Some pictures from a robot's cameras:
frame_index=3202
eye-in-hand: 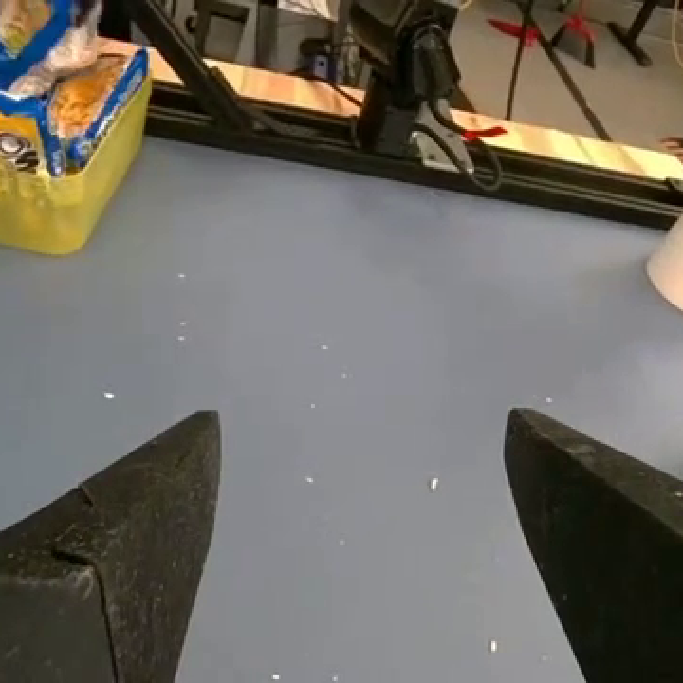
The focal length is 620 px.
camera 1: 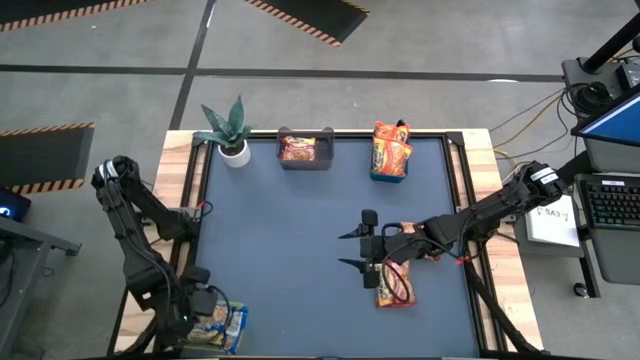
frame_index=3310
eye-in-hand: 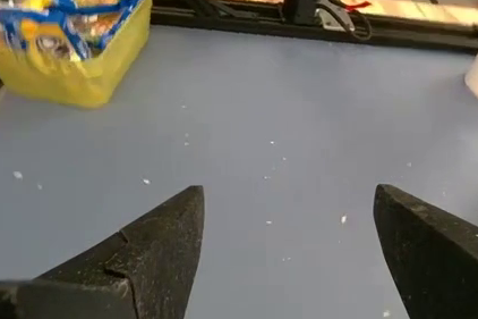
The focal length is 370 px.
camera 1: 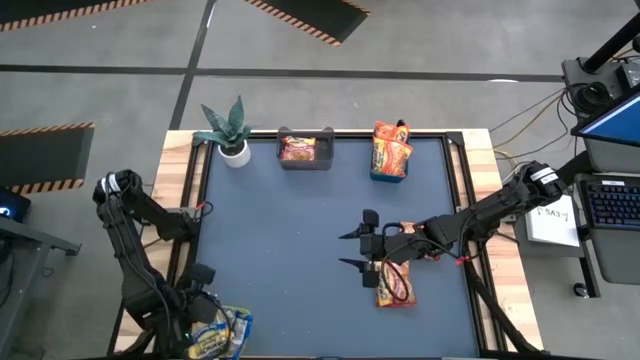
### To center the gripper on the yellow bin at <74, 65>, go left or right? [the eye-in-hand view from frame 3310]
left

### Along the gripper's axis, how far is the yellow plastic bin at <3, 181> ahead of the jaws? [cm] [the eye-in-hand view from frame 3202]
26.6

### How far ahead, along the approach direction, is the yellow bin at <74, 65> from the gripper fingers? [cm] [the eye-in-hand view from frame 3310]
25.8

